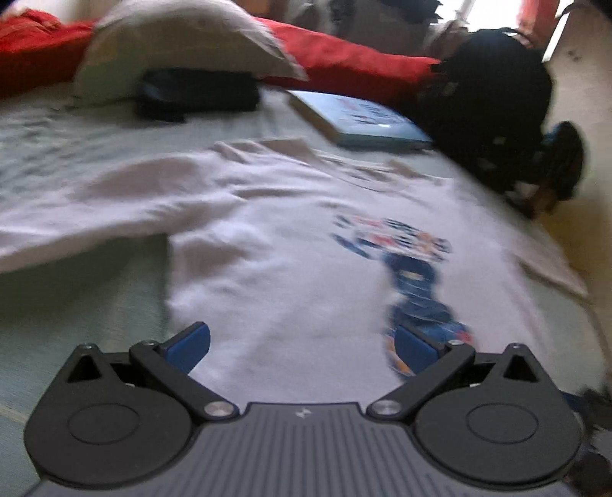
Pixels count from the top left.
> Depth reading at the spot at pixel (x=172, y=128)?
roughly 32.6 cm
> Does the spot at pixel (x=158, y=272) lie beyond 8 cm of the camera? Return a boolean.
true
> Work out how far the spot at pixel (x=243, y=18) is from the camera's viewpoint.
roughly 42.5 cm
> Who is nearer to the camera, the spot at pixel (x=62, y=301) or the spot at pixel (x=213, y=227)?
the spot at pixel (x=62, y=301)
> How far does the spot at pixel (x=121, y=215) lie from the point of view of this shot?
roughly 18.4 cm
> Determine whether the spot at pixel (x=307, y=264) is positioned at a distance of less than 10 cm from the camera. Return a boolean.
false
